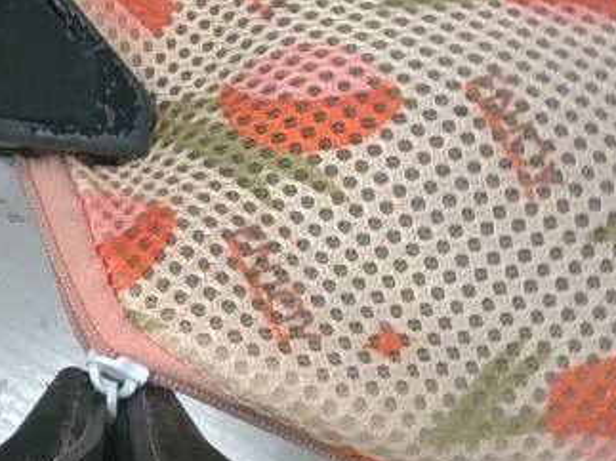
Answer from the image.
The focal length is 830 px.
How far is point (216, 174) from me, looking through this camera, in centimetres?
13.9 cm.
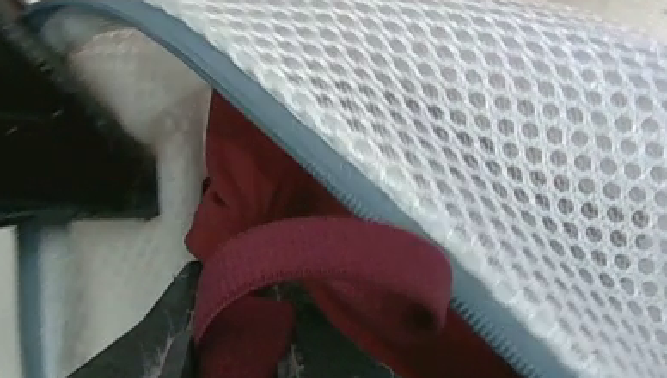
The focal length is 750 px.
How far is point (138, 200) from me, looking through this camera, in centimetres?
18.1 cm.
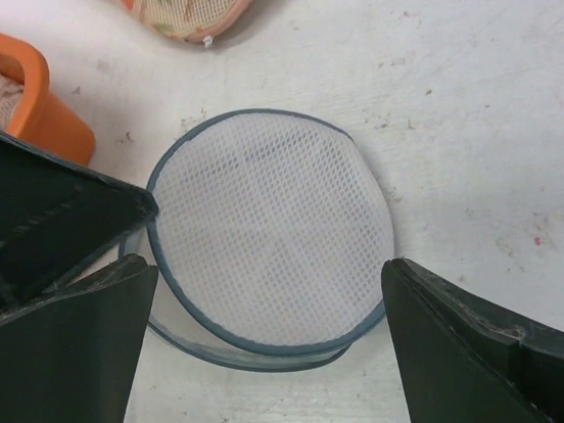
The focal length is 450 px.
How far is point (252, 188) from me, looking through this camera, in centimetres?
28.0 cm.
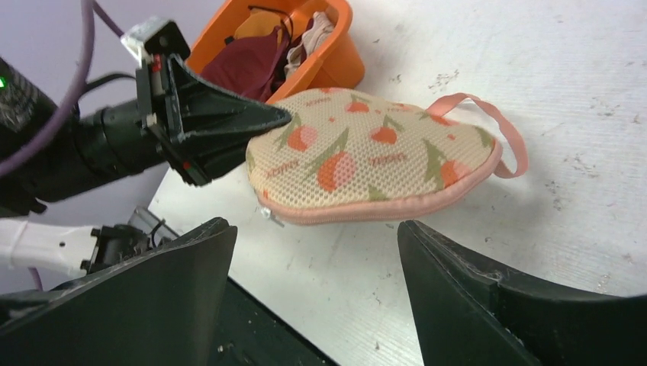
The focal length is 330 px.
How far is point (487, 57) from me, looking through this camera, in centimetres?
38.1 cm.
